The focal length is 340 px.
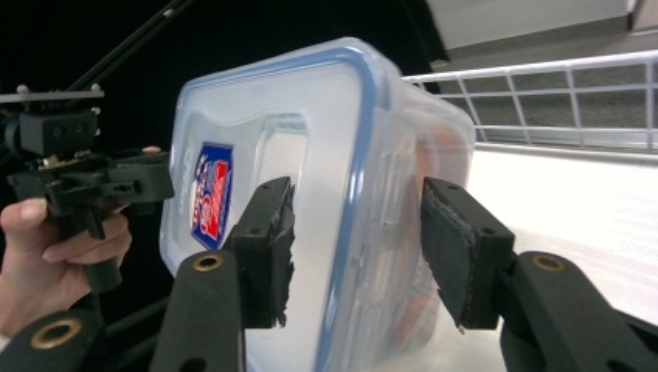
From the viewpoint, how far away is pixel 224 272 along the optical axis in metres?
0.060

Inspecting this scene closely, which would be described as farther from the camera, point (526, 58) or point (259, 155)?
point (526, 58)

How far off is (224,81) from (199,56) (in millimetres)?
948

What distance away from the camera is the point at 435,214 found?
0.092 metres

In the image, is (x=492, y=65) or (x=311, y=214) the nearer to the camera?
(x=311, y=214)

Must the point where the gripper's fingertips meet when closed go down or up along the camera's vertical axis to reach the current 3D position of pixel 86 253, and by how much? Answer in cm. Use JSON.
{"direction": "down", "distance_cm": 4.8}

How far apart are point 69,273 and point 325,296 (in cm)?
30.0

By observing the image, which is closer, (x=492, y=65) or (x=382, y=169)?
(x=382, y=169)

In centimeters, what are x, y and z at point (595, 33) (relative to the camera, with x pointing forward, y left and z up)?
(118.8, -94.6, 54.1)

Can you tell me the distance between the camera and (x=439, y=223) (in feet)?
0.293

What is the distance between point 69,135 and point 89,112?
0.027 m

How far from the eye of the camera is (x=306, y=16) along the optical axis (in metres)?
1.206

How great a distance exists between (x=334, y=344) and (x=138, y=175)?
18.8cm

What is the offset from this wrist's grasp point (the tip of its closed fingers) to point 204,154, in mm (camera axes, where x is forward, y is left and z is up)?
(108, 90, 27)

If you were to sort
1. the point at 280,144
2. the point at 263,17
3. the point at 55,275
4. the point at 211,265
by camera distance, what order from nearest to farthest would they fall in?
the point at 211,265 < the point at 280,144 < the point at 55,275 < the point at 263,17

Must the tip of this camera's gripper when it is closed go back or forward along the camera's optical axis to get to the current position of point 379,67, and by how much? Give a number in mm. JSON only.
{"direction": "back", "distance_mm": 21}

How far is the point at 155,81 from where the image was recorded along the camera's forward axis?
0.978m

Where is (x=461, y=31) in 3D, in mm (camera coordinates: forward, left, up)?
(1494, -593, 686)

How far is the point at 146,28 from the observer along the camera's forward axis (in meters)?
0.902

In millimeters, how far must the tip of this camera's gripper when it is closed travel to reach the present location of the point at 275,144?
59

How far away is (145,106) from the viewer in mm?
983

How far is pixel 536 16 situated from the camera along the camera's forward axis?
1256mm

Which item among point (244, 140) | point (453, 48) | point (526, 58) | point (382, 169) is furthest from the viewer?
point (453, 48)

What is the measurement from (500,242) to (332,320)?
1.80 inches

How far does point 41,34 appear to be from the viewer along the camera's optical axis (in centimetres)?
82.0

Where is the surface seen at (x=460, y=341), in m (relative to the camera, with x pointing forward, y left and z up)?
(0.309, -0.121, -0.144)

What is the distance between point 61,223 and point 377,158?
27.5cm
